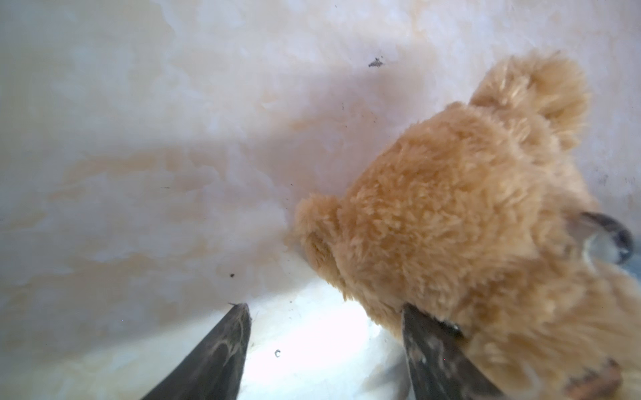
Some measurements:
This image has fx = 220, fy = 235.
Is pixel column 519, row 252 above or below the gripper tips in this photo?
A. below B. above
B. above
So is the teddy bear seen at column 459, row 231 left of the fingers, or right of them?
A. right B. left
A. right
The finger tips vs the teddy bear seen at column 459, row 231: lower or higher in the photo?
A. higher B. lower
B. lower
